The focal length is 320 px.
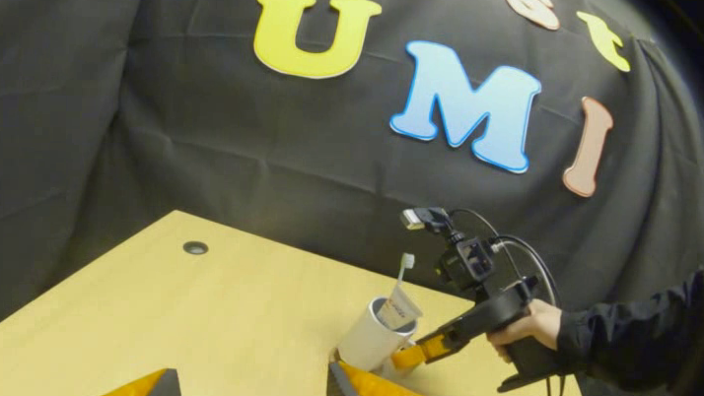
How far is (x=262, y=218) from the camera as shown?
2.938 ft

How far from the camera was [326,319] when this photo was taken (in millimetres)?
575

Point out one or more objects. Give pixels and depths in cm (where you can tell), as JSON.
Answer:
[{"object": "toothbrush", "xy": [405, 264]}, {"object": "white cup", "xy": [367, 337], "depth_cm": 42.6}, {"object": "dark sleeve", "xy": [630, 337]}, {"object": "wooden desktop", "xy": [217, 337], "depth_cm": 42.5}]

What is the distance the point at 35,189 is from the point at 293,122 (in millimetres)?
772

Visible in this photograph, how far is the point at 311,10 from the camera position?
0.730 m

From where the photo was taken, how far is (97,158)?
819 mm

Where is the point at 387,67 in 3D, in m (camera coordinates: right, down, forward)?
(0.116, -0.390, 0.777)

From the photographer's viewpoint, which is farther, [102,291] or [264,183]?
[264,183]

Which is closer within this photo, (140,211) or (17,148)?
(17,148)

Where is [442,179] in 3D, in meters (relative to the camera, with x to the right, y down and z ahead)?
(0.252, -0.061, 0.850)

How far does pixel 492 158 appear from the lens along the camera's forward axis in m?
0.832

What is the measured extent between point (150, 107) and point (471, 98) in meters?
0.942

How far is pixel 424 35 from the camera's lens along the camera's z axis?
747 mm

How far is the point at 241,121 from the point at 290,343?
662 millimetres

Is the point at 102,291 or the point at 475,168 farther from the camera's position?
the point at 475,168

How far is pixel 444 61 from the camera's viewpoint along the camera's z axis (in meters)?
0.767

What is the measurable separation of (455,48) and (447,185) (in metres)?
0.435

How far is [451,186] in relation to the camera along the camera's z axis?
854mm
